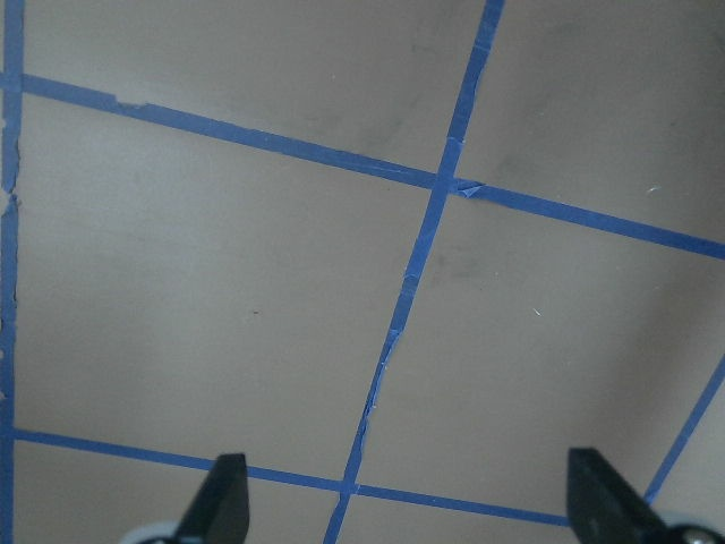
[request] What's the 3D distance the spot at (271, 151) to the spot at (389, 143)? (in cm)
[reply] 6.8cm
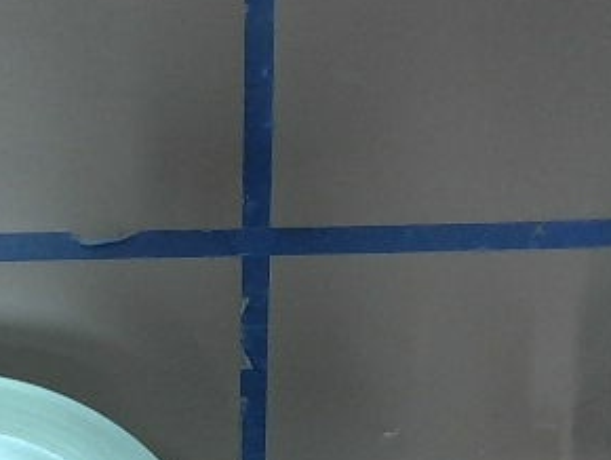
[request] What's the 3D distance the spot at (15, 93) to the spot at (544, 298)? (in cm)
[reply] 19.9cm
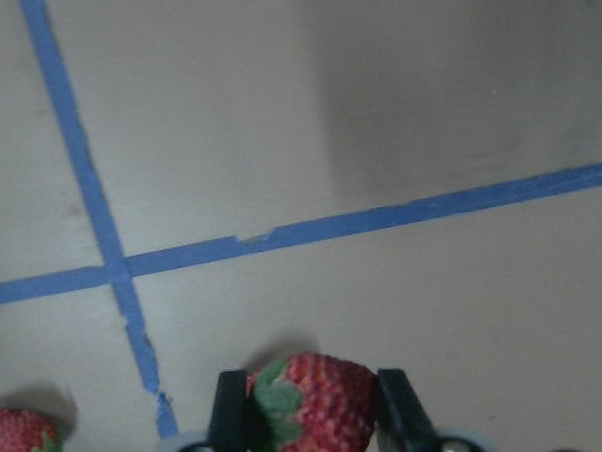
[request] What's the 3D distance the spot at (0, 352) to the spot at (562, 335)? (in cm)
[reply] 25.2cm
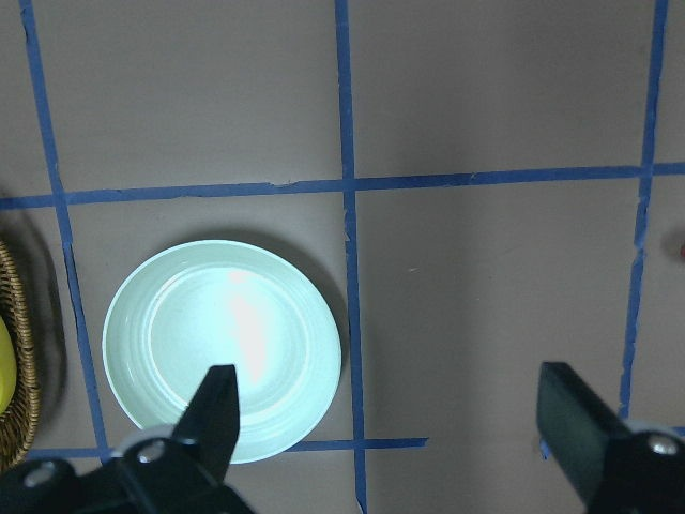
[request] What's the 3D distance the spot at (182, 126) to the spot at (18, 266)? (in cm)
[reply] 18.9cm
